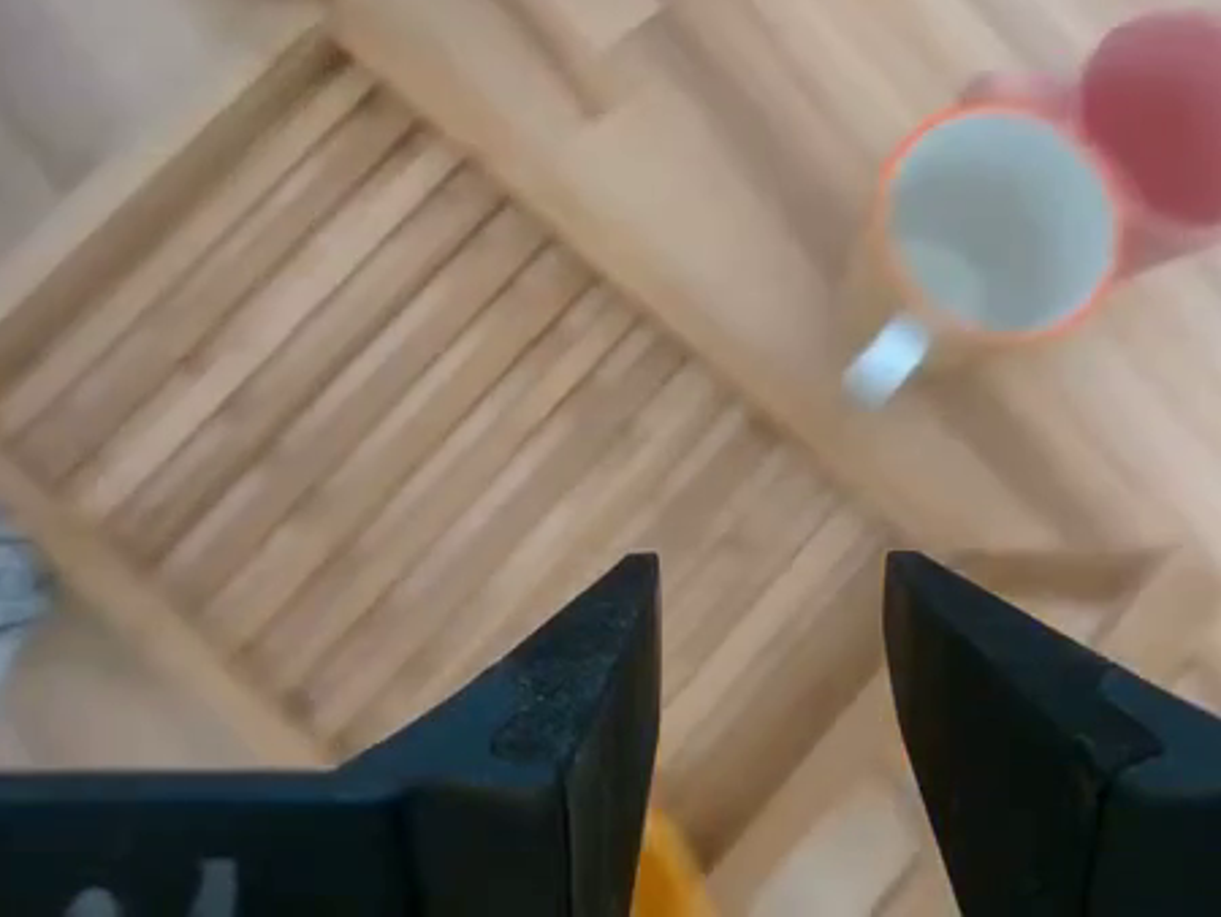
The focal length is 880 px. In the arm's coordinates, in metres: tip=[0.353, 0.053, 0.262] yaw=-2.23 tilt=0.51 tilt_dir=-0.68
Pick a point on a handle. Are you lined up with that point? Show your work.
Handle: at (896, 351)
Where the gripper would land: (720, 571)
Error right in the picture ≈ 0.058 m
Error up in the picture ≈ 0.074 m
Picture right, in the arm's axes = (cos(yaw), sin(yaw)) = (cos(-2.23), sin(-2.23)) = (-0.612, -0.790)
Picture up, in the arm's axes = (-sin(yaw), cos(yaw)) = (0.790, -0.612)
Move = error right × picture right + error up × picture up = 0.058 × (-0.612, -0.790) + 0.074 × (0.790, -0.612) = (0.023, -0.091) m
Target = tip + move = (0.353, 0.053) + (0.023, -0.091) = (0.376, -0.038) m
Length of the move = √(0.023² + (-0.091)²) = 0.094 m
Lined up (within 0.02 m)? 0.094 ≥ 0.02, so no
